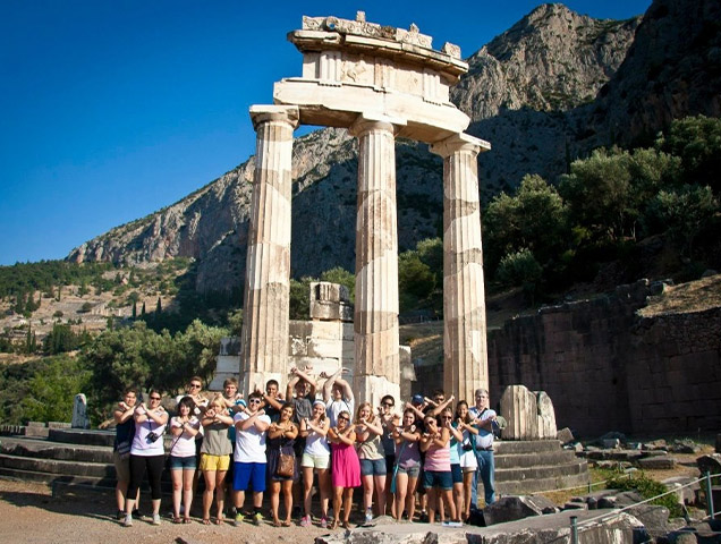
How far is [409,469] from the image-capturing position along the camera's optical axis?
10.3 metres

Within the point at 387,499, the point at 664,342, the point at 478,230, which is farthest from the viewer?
the point at 664,342

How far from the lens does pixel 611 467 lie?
52.5ft

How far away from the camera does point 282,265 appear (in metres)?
15.9

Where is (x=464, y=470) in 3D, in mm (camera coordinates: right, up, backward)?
(1782, -3418, -10922)

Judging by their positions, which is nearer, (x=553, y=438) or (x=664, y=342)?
(x=553, y=438)

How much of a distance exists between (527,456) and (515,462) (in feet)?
1.34

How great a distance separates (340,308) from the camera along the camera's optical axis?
63.0 ft

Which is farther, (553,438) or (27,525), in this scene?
(553,438)

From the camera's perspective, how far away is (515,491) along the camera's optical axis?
41.7 ft

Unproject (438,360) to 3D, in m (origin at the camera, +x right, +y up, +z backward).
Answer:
(4.79, -5.49, -39.19)

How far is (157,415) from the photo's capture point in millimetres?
9664

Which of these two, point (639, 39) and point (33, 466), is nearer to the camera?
point (33, 466)

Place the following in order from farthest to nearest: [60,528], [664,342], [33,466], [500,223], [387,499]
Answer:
[500,223], [664,342], [33,466], [387,499], [60,528]

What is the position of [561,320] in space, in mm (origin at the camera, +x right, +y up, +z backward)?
(8958, -2145, -28297)

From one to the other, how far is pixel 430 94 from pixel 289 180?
503 cm

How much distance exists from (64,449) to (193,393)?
4458 mm

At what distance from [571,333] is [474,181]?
1254 cm

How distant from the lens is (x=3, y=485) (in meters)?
12.5

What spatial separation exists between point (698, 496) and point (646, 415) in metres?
13.1

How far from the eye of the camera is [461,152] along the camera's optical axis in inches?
720

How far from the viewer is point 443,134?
18219 mm

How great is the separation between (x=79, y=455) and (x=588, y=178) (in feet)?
143
